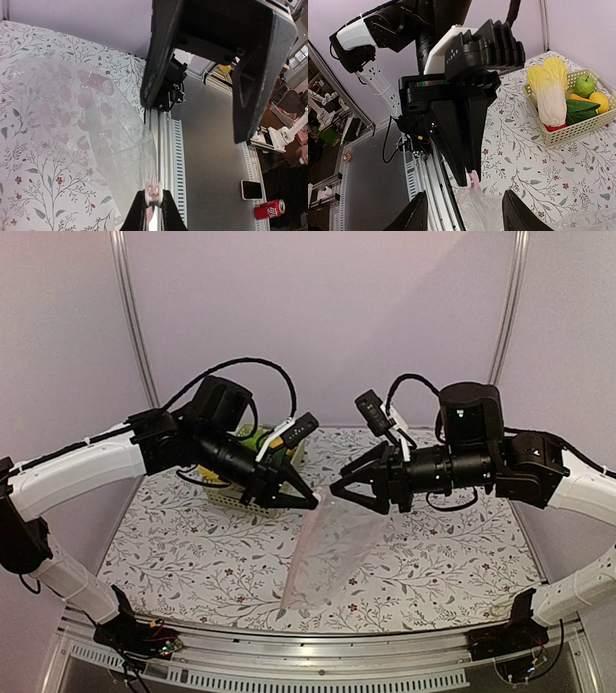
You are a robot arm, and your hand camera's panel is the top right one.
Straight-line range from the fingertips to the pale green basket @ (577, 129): 425 mm.
